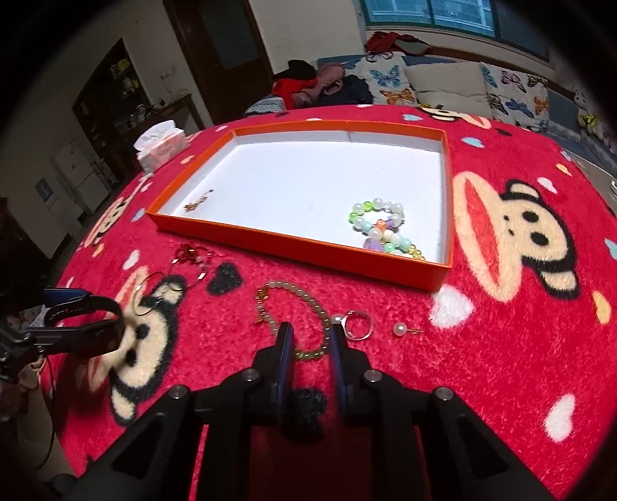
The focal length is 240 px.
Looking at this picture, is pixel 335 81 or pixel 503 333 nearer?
pixel 503 333

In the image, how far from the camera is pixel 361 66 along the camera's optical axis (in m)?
1.141

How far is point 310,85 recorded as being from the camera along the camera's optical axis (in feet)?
3.759

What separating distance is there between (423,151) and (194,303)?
0.912ft

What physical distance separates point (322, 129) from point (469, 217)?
0.204 metres

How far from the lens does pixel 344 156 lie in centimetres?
24.5

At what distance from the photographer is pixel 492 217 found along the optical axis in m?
0.155

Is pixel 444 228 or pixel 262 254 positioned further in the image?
pixel 262 254

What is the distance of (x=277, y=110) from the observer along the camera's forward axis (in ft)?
3.583

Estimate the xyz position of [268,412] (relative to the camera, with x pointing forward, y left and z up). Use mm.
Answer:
(64, 13, -47)

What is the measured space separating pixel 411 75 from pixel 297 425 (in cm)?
180.1

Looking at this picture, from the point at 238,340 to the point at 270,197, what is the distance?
0.143 meters

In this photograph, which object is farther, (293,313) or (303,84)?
(303,84)

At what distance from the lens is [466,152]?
21.2 centimetres

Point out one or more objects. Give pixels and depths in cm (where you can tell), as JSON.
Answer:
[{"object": "beige bead bracelet", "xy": [293, 289]}, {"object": "pastel bead bracelet", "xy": [380, 227]}, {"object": "ring", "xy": [358, 324]}, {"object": "pearl stud", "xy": [401, 330], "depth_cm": 12.4}]

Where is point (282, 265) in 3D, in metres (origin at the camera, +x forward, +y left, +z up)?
(0.176, 0.020, 0.001)

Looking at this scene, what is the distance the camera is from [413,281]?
134 millimetres

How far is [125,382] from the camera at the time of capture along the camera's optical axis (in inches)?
5.30
